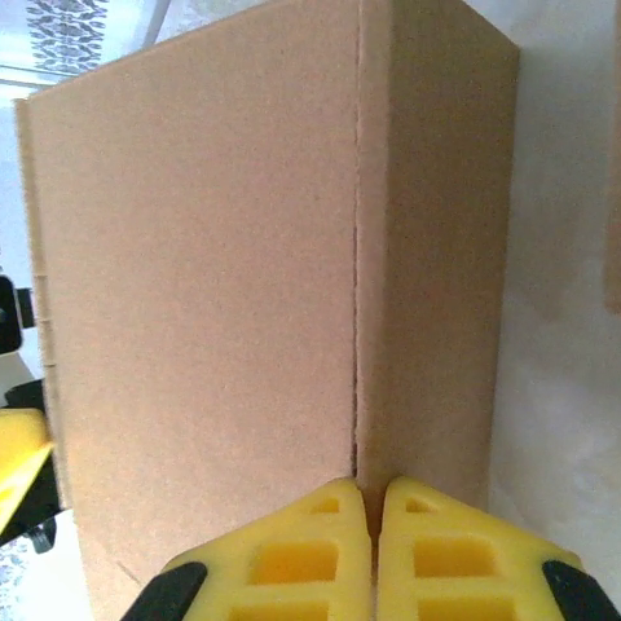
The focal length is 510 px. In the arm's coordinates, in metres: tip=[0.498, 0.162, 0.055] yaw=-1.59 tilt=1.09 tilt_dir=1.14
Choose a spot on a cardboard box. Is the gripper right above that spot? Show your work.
Cardboard box: at (269, 194)
Where the gripper would land: (538, 462)
Error right in the image ≈ -0.019 m
Error up in the image ≈ 0.059 m
Image right, in the arm's axes = (cos(yaw), sin(yaw)) = (cos(-1.59), sin(-1.59)) = (-0.019, -1.000)
Image up, in the arm's axes = (-sin(yaw), cos(yaw)) = (1.000, -0.019)
Move = error right * image right + error up * image up = -0.019 * (-0.019, -1.000) + 0.059 * (1.000, -0.019) = (0.059, 0.018) m
Target = tip + move = (0.498, 0.162) + (0.059, 0.018) = (0.557, 0.180) m
Distance to move = sqrt(0.059^2 + 0.018^2) = 0.062 m
Lined up (within 0.02 m)? 0.062 >= 0.02, so no
